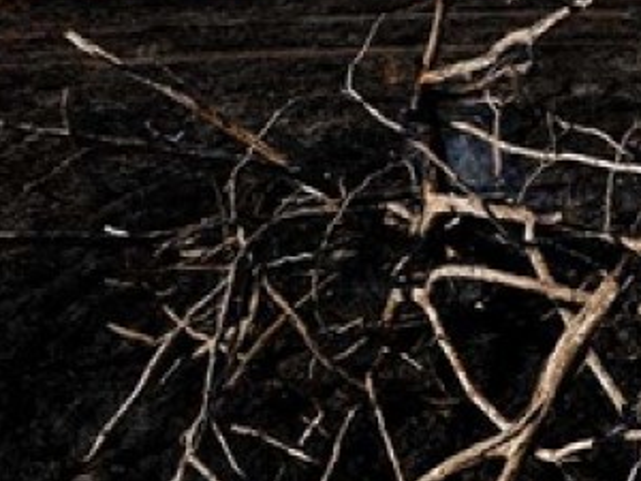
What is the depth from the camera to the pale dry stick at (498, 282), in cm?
191.1
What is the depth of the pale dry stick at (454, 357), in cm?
216.6
